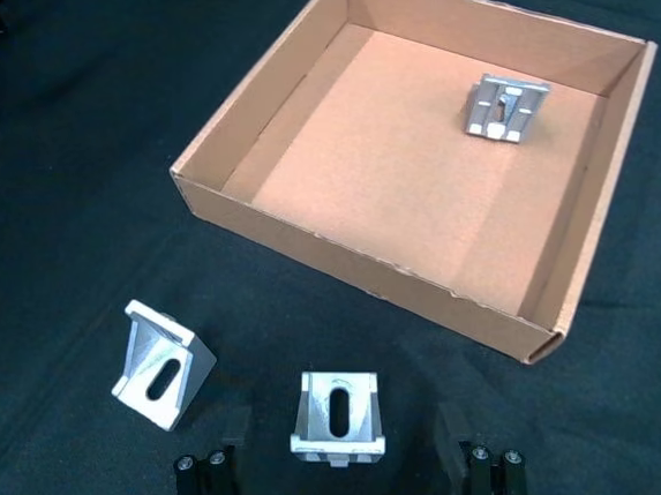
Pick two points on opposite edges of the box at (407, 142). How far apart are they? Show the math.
Actual span ≈ 20.0 cm
Edges: (237, 87), (607, 208)
Apparent span = sqrt((607 - 237)^2 + (208 - 87)^2) = 389 px
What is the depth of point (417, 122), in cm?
29.0
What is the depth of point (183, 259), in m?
0.255
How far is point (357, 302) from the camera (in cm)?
23.7
